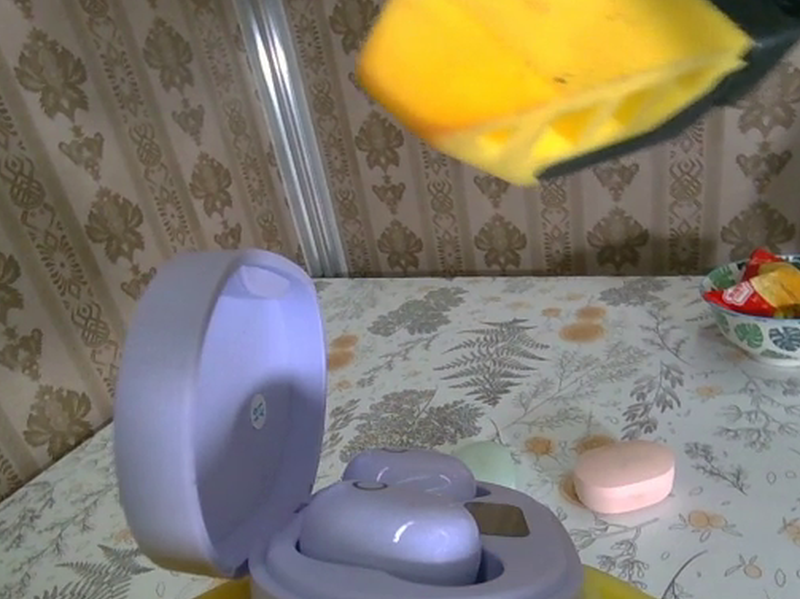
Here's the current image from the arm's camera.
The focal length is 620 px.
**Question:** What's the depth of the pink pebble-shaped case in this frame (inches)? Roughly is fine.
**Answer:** 14

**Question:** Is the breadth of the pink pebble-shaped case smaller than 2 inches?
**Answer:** Yes.

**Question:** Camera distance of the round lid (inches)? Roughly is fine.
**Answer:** 3

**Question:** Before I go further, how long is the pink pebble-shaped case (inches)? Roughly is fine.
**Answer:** 2

